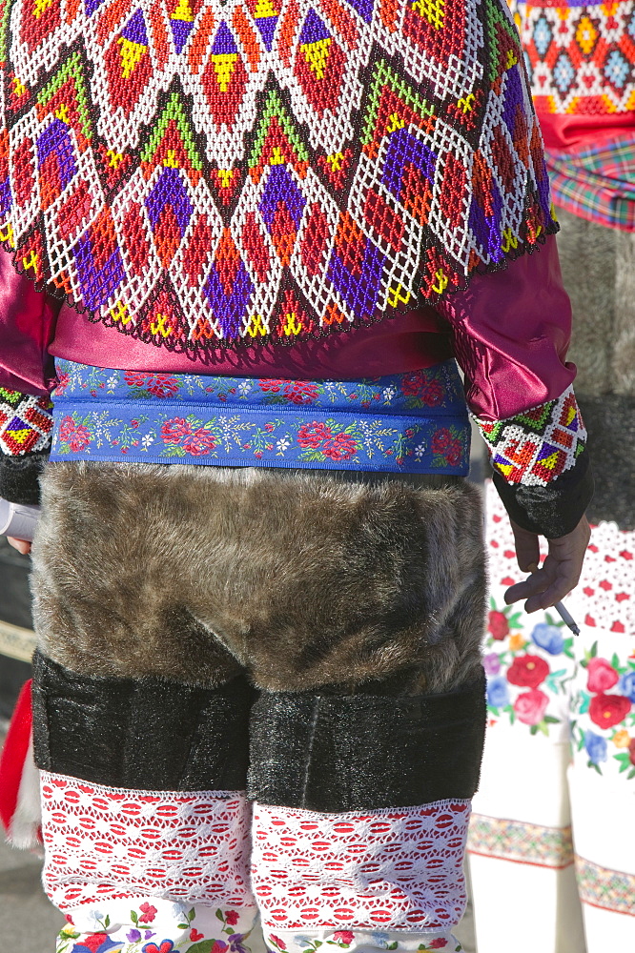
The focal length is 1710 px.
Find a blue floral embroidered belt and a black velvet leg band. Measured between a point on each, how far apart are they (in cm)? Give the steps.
Blue floral embroidered belt: pixel (265, 420), depth ≈ 142.4 cm
Black velvet leg band: pixel (366, 748), depth ≈ 145.5 cm
Offset in the image plane ≈ 29.1 cm
Depth offset = 145.5 - 142.4 = 3.1 cm
Distance = sqrt(offset in the image plane^2 + depth offset^2) = sqrt(29.1^2 + 3.1^2) = 29.3 cm
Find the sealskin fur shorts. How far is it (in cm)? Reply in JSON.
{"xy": [261, 631], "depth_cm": 142.7}
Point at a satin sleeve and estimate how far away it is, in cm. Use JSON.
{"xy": [526, 391], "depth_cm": 144.1}
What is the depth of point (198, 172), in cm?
138.3
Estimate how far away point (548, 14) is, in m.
1.931
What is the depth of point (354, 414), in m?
1.432
